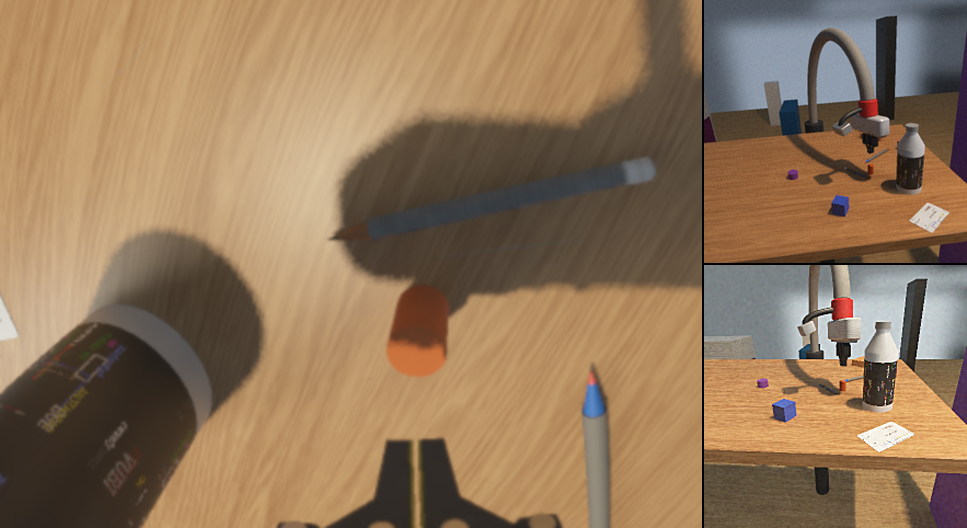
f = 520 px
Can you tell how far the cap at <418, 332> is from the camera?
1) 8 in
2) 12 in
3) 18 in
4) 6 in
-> 4
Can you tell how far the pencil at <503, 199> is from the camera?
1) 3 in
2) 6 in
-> 2
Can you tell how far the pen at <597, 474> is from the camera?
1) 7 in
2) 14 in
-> 1
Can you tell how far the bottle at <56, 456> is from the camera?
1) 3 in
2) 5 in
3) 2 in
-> 2
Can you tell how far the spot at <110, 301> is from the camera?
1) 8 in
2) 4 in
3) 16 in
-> 1
